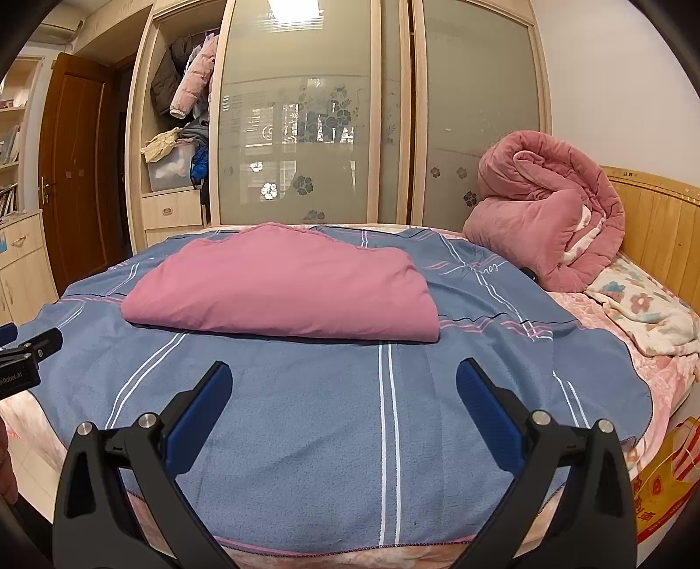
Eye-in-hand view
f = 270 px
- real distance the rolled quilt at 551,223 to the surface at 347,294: 0.66 m.
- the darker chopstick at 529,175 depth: No darker chopstick in view.
